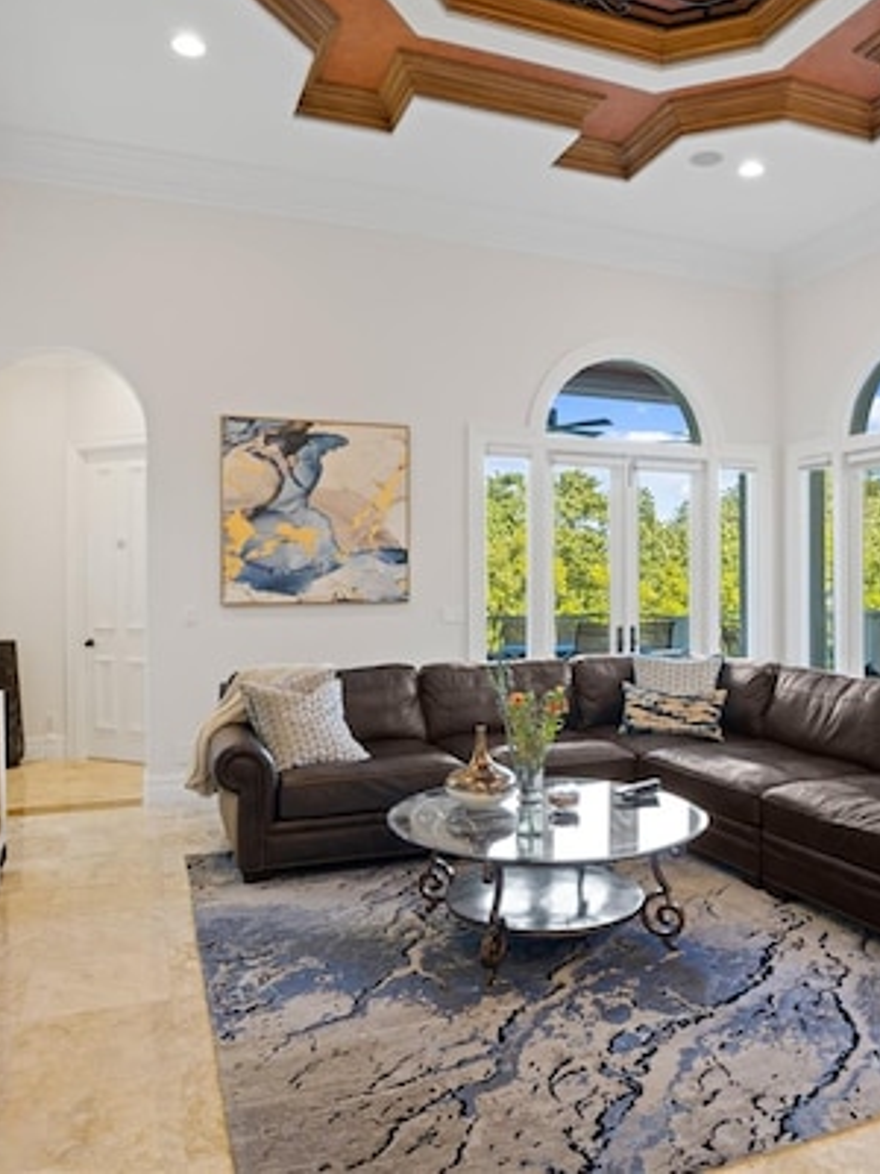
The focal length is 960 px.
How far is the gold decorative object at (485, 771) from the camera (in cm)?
363.9
